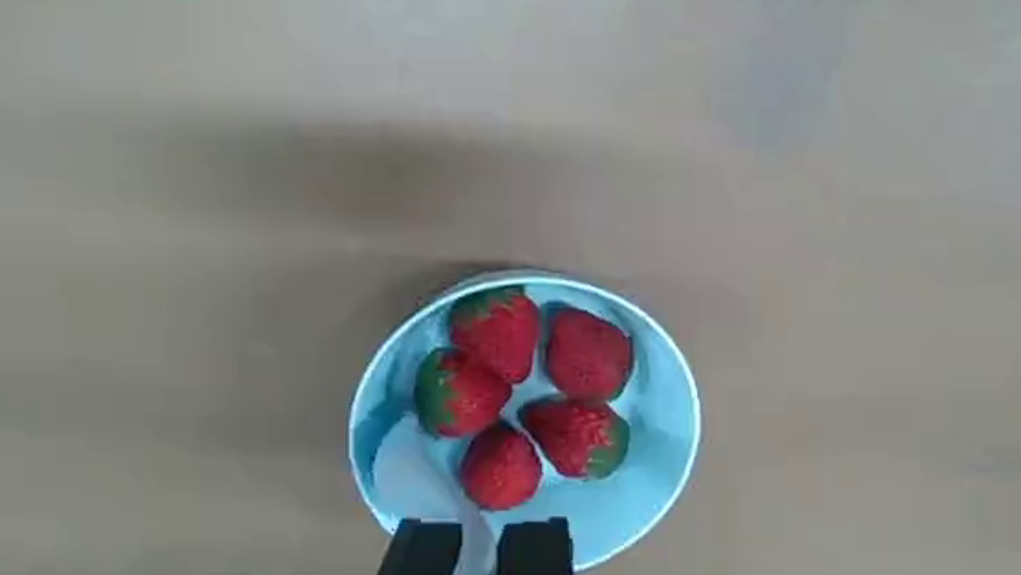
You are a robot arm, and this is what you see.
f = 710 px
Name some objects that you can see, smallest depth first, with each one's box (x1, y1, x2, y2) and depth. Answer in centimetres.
- red strawberry: [448, 286, 540, 385], 23.5 cm
- red strawberry: [545, 308, 633, 401], 24.3 cm
- red strawberry: [414, 348, 510, 436], 24.4 cm
- red strawberry: [459, 421, 542, 511], 25.5 cm
- red strawberry: [520, 397, 629, 478], 25.5 cm
- light blue bowl: [349, 269, 701, 571], 26.0 cm

